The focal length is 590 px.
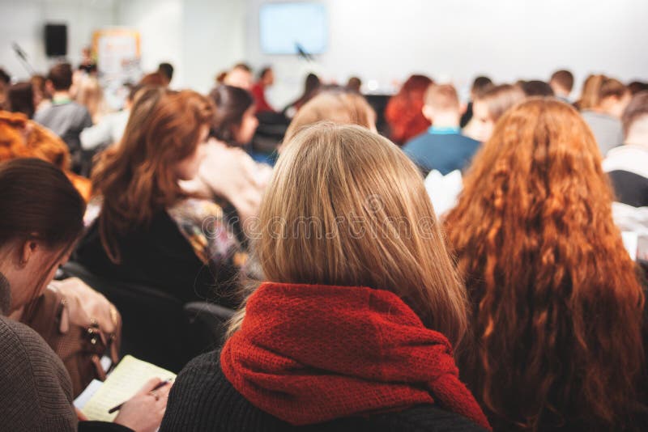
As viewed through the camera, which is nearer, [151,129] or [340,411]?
[340,411]

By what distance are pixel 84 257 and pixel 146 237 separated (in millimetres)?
261

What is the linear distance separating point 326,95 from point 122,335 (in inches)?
51.9

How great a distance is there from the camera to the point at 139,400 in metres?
1.38

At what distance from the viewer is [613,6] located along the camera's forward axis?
834cm

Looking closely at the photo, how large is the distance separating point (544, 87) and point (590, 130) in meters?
2.67

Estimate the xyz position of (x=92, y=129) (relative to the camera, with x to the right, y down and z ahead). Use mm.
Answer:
(-1852, -691, 4742)

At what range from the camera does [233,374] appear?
0.92 m

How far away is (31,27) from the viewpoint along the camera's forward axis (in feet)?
34.9

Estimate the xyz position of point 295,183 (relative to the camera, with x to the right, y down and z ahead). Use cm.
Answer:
(-5, -5, 94)

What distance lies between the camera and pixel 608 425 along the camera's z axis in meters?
1.65

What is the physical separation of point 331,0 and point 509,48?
343cm

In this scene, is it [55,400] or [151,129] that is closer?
[55,400]

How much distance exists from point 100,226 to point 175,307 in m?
0.49

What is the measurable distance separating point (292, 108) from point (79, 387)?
19.6 ft

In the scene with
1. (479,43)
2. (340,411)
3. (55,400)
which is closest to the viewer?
(340,411)

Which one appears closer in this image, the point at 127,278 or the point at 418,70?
the point at 127,278

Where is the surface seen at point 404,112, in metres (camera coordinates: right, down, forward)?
(0.67, -0.86, 4.93)

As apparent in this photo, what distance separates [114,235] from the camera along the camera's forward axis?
2275 mm

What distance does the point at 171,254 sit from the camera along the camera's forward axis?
2.28 m

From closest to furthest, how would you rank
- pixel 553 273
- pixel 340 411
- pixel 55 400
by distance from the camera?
pixel 340 411 → pixel 55 400 → pixel 553 273

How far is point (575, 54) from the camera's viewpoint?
8648mm

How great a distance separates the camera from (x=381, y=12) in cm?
1033
